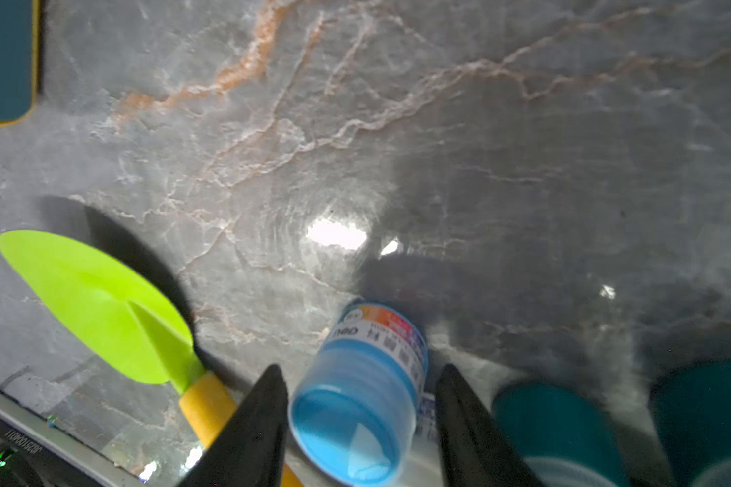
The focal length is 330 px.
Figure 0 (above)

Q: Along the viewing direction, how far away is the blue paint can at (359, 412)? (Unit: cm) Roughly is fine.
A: 8 centimetres
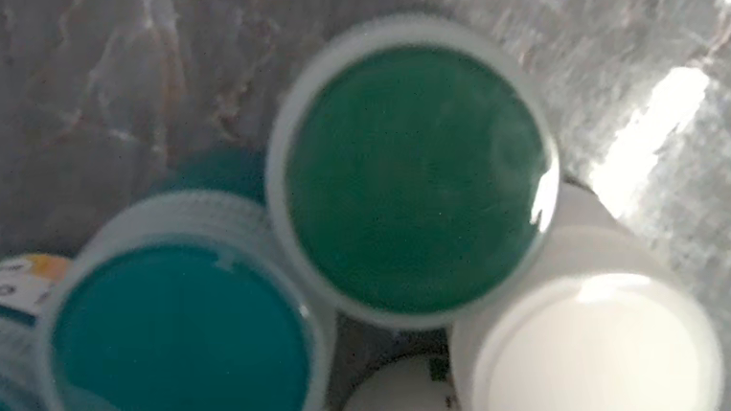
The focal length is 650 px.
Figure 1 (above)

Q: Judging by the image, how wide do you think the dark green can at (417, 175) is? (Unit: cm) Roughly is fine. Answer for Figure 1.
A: 3 centimetres
